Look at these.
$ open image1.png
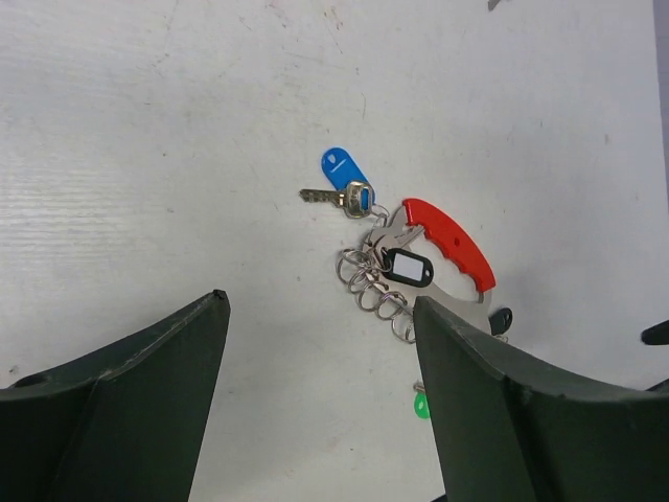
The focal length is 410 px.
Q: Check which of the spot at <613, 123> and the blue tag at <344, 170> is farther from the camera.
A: the spot at <613, 123>
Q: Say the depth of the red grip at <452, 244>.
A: around 0.323 m
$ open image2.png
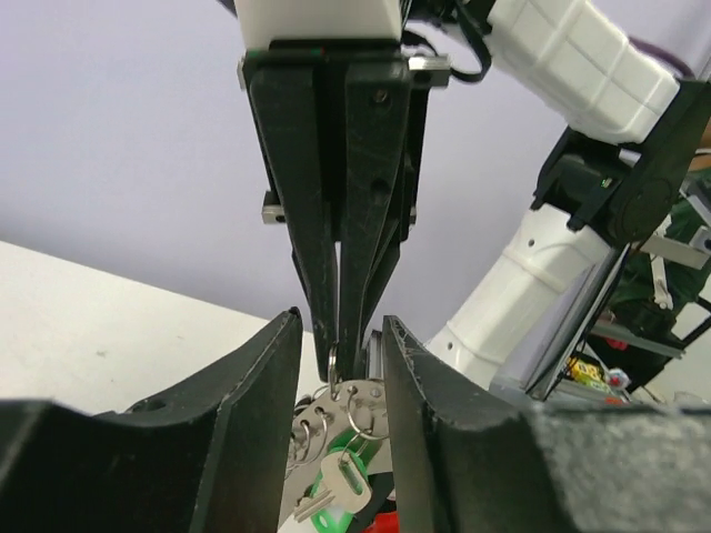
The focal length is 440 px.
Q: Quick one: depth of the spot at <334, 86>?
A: around 0.158 m
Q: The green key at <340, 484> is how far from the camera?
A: around 0.171 m
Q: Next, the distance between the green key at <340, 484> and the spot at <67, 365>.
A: around 0.461 m
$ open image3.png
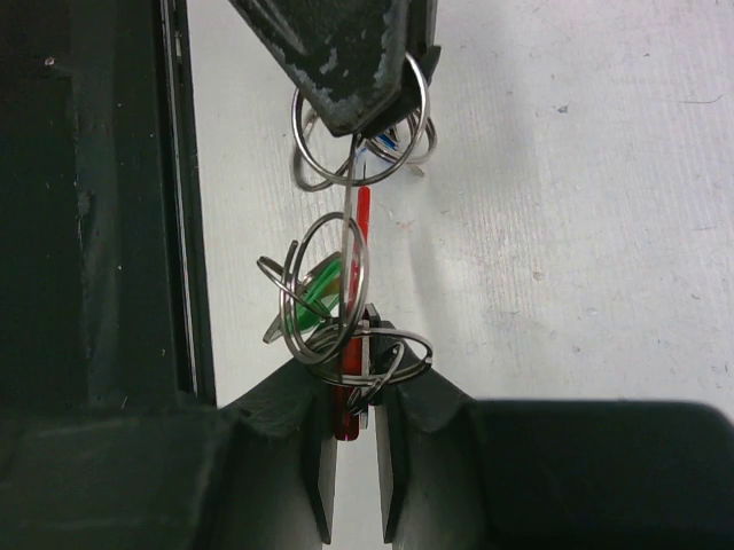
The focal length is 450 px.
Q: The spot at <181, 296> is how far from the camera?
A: around 0.283 m
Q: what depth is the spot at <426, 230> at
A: around 0.257 m
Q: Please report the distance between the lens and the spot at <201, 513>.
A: around 0.031 m
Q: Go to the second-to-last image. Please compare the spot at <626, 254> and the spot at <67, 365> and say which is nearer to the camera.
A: the spot at <67, 365>
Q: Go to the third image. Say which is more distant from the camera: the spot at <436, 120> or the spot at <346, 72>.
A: the spot at <436, 120>
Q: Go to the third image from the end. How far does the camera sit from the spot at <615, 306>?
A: around 0.485 m
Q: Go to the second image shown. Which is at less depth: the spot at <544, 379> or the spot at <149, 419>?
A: the spot at <149, 419>
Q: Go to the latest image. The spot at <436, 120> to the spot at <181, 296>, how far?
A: around 0.189 m
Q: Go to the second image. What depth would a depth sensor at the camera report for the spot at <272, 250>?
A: around 0.724 m
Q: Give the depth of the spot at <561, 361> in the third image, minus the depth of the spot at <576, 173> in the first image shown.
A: -0.213 m
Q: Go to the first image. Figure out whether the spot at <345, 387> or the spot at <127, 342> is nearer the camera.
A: the spot at <127, 342>
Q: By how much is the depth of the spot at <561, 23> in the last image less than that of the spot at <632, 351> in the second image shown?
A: 1.030 m
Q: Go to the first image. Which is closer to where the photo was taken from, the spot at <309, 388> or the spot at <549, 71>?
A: the spot at <309, 388>
